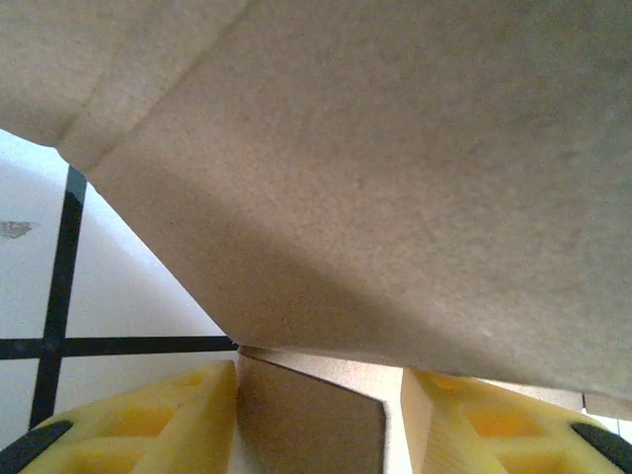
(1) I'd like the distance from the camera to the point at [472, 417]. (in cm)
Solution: Close to 7.0 centimetres.
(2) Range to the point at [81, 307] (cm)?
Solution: Approximately 8.5 centimetres.
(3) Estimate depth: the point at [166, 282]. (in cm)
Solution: The camera is 9.7 centimetres from the point at [166, 282].
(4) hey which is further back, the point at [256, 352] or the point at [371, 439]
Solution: The point at [256, 352] is further.
